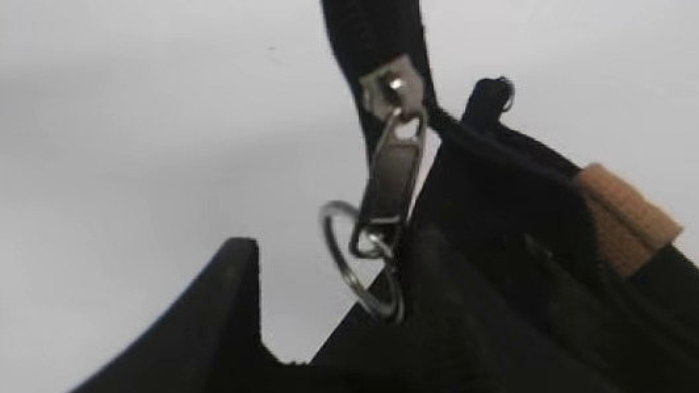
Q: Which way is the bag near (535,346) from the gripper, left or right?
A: right
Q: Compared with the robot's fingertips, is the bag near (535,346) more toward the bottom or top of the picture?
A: bottom
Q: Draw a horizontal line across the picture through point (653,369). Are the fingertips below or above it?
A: above
